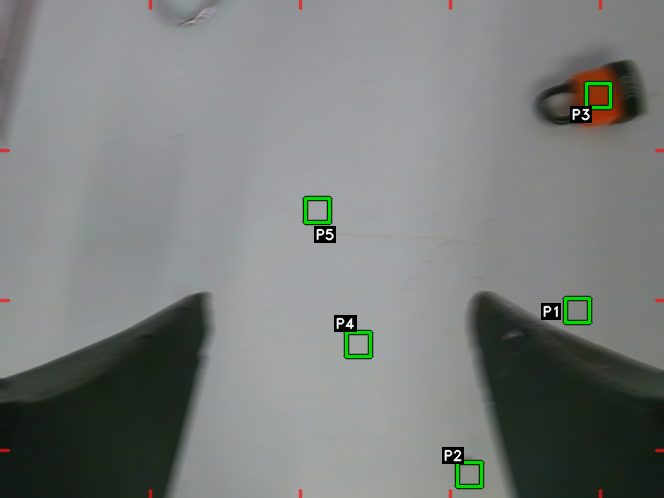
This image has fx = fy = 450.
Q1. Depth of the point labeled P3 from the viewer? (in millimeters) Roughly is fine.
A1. 334 mm

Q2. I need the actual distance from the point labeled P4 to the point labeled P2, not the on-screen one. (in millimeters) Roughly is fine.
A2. 124 mm

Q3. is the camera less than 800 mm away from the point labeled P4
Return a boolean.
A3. true

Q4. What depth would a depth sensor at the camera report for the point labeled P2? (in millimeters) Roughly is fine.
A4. 324 mm

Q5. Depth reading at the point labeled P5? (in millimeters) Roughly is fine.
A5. 352 mm

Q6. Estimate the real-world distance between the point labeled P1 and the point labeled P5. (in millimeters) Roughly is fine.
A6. 214 mm

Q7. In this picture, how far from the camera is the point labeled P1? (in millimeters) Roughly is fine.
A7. 335 mm

